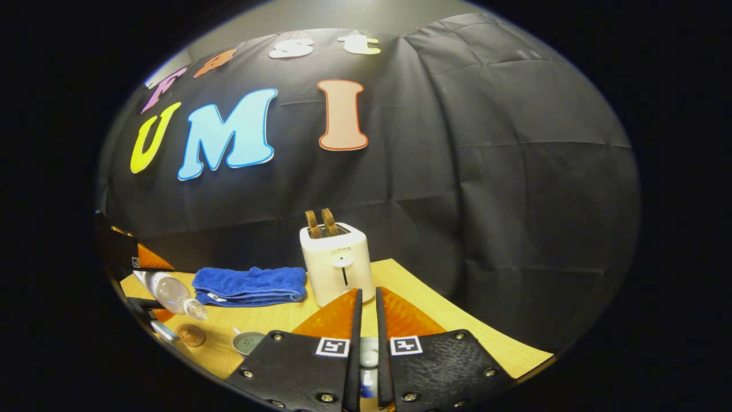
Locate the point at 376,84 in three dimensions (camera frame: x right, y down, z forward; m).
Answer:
(0.039, -0.550, 0.550)

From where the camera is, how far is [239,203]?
426 mm

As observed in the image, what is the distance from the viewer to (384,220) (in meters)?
0.588

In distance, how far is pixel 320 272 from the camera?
299 mm

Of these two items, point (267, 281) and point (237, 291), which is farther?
point (267, 281)

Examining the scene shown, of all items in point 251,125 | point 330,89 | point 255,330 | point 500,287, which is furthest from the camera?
point 330,89

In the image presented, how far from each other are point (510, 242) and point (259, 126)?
76.4cm

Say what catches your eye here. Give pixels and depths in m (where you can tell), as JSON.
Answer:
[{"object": "tilted bottle", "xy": [171, 292]}, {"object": "folded blue towel", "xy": [248, 285], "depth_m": 0.347}, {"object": "white toaster", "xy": [337, 264], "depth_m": 0.299}, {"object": "coaster", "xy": [190, 335]}, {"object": "teapot lid", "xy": [368, 351]}]

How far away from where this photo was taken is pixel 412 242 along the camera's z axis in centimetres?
57.7

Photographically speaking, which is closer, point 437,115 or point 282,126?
point 282,126

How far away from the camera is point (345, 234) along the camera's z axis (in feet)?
1.097

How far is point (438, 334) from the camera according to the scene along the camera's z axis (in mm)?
64

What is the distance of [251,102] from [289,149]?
0.246 meters

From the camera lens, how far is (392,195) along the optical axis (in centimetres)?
58.7

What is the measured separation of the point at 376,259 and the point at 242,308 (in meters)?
0.436

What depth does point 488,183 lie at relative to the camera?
389mm

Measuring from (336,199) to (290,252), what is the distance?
22.4cm

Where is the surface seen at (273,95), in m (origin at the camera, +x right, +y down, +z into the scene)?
(-0.299, -0.421, 0.424)
